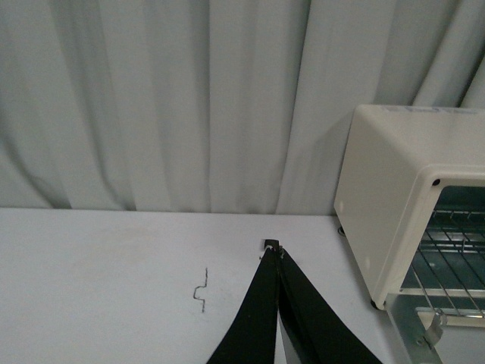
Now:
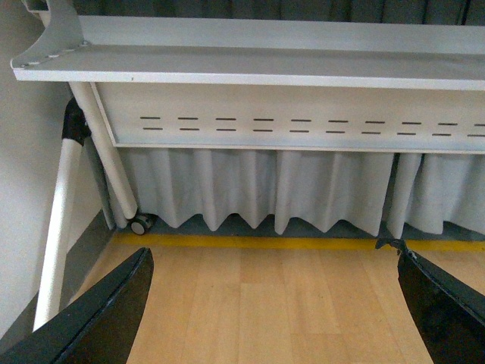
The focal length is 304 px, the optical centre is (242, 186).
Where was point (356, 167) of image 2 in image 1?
hidden
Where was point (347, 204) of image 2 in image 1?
hidden
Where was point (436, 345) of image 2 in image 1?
on the gripper
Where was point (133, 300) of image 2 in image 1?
on the gripper
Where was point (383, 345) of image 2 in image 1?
out of view
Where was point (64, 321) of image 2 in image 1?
on the gripper
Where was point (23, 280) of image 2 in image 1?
out of view
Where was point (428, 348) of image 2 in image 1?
on the gripper
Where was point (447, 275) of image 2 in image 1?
on the gripper
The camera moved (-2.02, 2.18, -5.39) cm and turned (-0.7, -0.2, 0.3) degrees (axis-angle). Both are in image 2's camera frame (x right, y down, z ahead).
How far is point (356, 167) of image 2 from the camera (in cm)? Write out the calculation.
Same point in image 1: hidden, so can't triangulate
Depth: about 85.3 cm
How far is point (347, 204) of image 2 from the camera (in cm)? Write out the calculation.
Same point in image 1: hidden, so can't triangulate
Depth: about 92.0 cm
